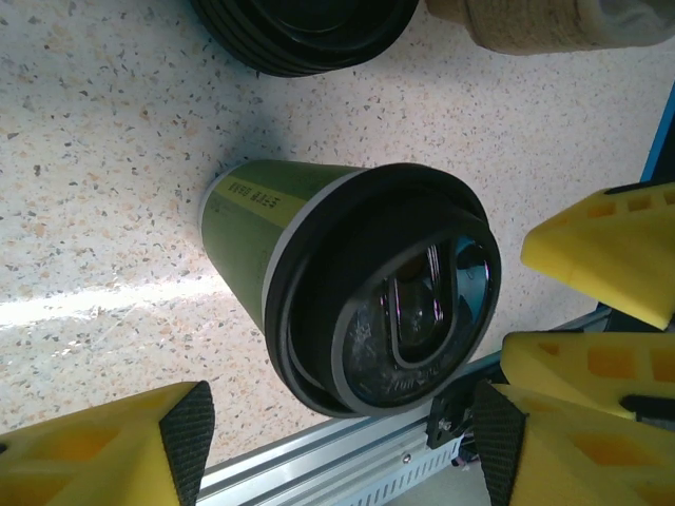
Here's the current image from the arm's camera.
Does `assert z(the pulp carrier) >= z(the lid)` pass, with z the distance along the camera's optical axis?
Yes
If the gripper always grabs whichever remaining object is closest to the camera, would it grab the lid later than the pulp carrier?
No
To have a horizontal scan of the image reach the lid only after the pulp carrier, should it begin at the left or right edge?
Right
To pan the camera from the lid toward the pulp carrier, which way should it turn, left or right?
Right
